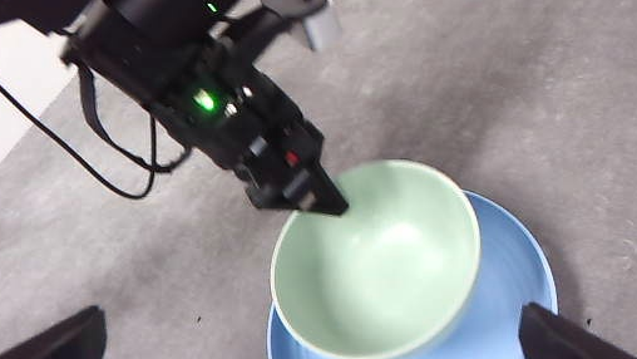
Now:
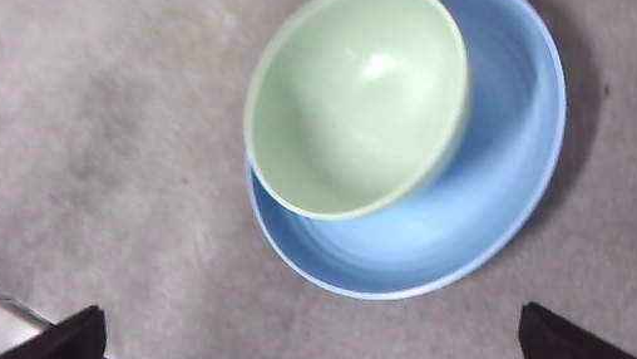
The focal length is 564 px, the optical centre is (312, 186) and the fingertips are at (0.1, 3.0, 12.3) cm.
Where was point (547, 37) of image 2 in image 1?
[545, 263]
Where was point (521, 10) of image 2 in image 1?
[523, 236]
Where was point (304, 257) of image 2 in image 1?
out of view
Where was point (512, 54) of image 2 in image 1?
[511, 268]
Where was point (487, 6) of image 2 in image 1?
[495, 224]
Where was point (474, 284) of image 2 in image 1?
out of view
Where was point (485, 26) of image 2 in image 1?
[490, 241]
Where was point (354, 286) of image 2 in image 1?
out of view
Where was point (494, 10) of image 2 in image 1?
[500, 230]
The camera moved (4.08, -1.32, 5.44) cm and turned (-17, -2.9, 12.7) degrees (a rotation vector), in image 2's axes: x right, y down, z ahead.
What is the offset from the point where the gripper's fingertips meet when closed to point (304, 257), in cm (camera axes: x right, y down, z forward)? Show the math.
In image 1: out of view, so can't triangulate
Depth ~ 34.5 cm
Right of the camera = (x - centre x) * depth / focal length = (304 - 312) * 34.5 / 564 = -0.5 cm
Down from the camera = (y - centre y) * depth / focal length = (257 - 186) * 34.5 / 564 = 4.3 cm
Offset = (right, down, depth) - fingertips = (-0.5, 4.3, 34.5) - (0.1, 3.0, 12.3) = (-0.6, 1.3, 22.2) cm
Between the fingers? no
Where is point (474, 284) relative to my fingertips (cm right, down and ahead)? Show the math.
In image 1: out of view, so can't triangulate
Depth ~ 30.5 cm
Right of the camera = (x - centre x) * depth / focal length = (474 - 312) * 30.5 / 564 = 8.8 cm
Down from the camera = (y - centre y) * depth / focal length = (284 - 186) * 30.5 / 564 = 5.3 cm
Offset = (right, down, depth) - fingertips = (8.8, 5.3, 30.5) - (0.1, 3.0, 12.3) = (8.7, 2.3, 18.2) cm
Between the fingers? no
